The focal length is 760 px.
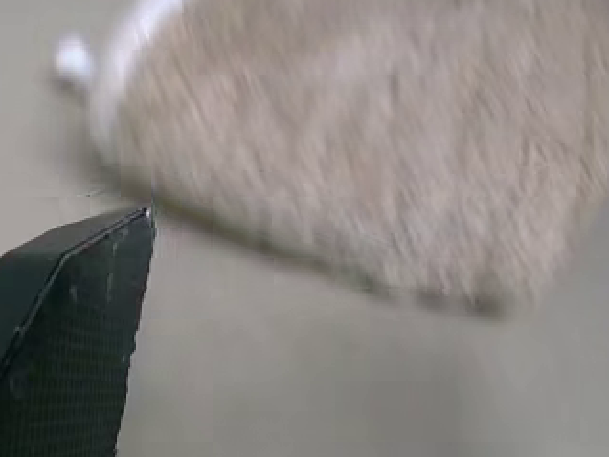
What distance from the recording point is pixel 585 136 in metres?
0.202

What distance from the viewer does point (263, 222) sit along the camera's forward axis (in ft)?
0.572

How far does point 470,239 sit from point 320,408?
0.055m

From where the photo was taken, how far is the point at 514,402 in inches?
5.94

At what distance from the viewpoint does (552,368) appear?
0.156 metres

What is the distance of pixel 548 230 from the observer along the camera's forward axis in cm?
17.9

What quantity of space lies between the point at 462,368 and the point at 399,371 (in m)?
0.013

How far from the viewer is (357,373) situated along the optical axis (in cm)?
15.4

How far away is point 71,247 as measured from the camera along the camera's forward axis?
0.080 metres

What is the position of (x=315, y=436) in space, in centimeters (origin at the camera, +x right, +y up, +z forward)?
(0.2, -3.9, 14.4)

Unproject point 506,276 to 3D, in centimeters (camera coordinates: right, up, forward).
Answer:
(4.5, -1.1, 17.1)

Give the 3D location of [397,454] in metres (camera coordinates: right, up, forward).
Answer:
(0.017, -0.042, 0.142)

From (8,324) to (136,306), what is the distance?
0.033 m

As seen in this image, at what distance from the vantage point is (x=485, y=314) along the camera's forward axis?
0.165 meters

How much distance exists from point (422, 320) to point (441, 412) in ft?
0.070

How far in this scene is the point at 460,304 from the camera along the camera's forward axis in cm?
16.6

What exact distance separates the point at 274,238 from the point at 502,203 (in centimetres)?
5.6
